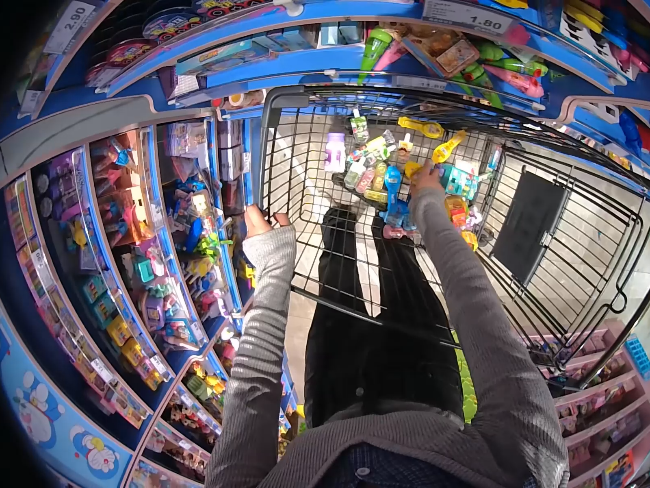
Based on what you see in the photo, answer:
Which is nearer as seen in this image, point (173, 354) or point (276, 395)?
point (276, 395)

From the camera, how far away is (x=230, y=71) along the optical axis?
0.429m

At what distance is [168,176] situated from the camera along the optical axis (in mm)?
744

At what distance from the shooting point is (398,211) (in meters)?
0.667

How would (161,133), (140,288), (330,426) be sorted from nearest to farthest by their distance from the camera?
(330,426) < (161,133) < (140,288)

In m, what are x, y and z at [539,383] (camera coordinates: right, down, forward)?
(0.213, 0.147, 0.155)

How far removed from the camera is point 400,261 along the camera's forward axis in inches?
24.56

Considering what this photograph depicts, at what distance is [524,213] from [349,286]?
780mm

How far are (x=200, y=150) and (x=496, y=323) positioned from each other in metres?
0.931

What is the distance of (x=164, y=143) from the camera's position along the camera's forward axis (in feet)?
2.092

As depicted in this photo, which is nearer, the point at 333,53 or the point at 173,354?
the point at 333,53

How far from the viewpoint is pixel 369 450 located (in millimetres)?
191

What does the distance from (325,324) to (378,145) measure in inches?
18.36

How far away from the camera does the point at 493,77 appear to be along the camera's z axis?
0.329 m

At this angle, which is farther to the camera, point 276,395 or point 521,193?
point 521,193

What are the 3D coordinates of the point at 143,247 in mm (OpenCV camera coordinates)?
(-595, 10, 656)

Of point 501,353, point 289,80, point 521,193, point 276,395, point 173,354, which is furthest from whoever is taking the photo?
point 173,354

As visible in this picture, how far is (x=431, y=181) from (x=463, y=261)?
252 mm

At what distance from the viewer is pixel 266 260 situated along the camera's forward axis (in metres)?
0.417

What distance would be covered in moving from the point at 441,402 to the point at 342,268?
2.714ft

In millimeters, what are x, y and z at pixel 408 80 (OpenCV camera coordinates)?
(138, -296, 361)

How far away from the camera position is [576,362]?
869mm

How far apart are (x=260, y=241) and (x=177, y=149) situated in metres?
0.567
